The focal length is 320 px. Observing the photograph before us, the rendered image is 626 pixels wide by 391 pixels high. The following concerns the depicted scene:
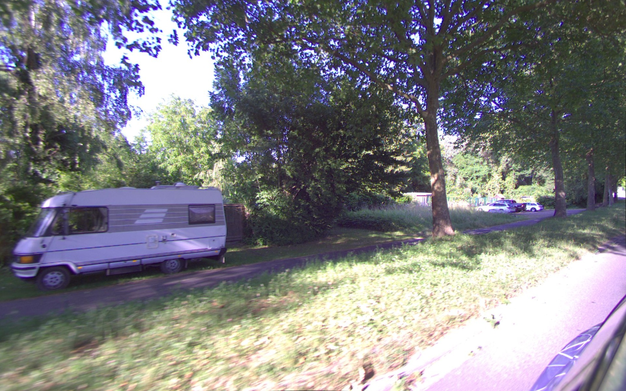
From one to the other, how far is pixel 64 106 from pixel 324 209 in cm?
1277

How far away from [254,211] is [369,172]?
708 centimetres

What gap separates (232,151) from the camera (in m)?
18.8

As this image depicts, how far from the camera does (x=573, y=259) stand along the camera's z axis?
7148mm

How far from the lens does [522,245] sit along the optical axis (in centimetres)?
837

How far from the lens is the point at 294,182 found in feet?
60.8

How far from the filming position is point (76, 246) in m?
8.53

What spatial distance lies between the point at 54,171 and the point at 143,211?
18.7 ft

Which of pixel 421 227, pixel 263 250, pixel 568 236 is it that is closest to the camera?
pixel 568 236

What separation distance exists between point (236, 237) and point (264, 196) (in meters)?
2.57

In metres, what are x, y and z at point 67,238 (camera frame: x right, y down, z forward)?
(-6.29, 1.16, 8.43)

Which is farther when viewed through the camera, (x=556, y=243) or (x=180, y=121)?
(x=180, y=121)

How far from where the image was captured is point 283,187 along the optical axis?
18.0 m

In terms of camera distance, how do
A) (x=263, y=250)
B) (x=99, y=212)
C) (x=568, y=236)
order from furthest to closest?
(x=263, y=250) → (x=568, y=236) → (x=99, y=212)

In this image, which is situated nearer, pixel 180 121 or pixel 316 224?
pixel 316 224

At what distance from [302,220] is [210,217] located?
741 centimetres

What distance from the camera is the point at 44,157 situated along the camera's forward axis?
40.4ft

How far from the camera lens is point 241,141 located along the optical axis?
18.5 metres

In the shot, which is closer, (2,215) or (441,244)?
(441,244)

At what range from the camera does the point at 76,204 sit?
28.1 ft

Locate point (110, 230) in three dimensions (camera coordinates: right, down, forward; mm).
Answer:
(-5562, 1043, 9051)

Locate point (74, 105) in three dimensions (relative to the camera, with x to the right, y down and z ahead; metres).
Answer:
(-8.52, -3.04, 11.76)

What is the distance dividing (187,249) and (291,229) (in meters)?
7.51
